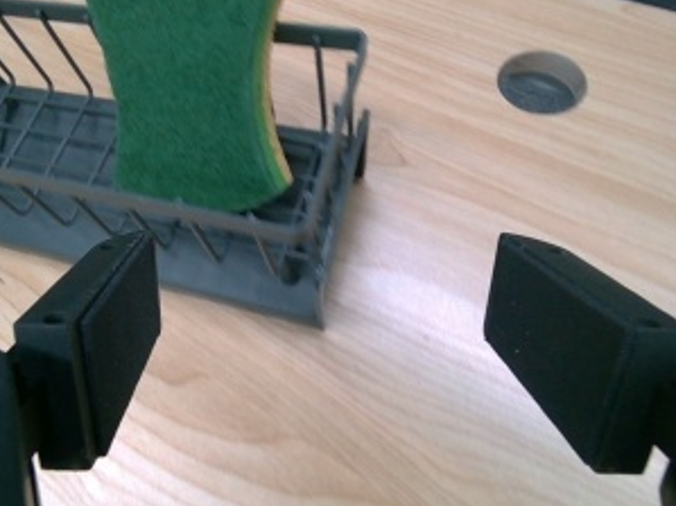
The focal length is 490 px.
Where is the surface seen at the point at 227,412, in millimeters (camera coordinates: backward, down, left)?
(-232, 76, 53)

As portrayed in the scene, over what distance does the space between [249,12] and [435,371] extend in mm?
174

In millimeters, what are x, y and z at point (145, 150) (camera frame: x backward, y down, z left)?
(-197, -43, 80)

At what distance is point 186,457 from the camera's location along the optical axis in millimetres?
224

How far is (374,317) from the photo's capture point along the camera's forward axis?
249 millimetres

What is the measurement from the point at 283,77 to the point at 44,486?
267mm

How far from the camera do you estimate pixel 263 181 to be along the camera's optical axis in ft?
0.633

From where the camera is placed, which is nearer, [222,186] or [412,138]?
[222,186]

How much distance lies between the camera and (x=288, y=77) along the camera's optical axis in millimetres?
318

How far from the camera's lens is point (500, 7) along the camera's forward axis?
0.335m

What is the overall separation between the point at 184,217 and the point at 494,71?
0.230 meters

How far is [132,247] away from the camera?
0.090 m

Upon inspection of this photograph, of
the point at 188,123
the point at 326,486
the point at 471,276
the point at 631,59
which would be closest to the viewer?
the point at 188,123

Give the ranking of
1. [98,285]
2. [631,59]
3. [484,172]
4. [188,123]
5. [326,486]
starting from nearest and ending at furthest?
[98,285] < [188,123] < [326,486] < [484,172] < [631,59]

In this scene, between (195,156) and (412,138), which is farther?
(412,138)

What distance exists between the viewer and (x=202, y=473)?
22.1cm

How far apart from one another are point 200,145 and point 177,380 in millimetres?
119

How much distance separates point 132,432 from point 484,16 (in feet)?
1.076

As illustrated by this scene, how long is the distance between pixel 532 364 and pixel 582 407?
1.3 cm

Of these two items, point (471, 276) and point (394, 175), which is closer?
point (471, 276)

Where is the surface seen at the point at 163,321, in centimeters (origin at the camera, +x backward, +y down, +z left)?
(-25.1, 3.6, 9.2)

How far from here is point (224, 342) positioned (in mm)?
246

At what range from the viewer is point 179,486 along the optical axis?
219 mm
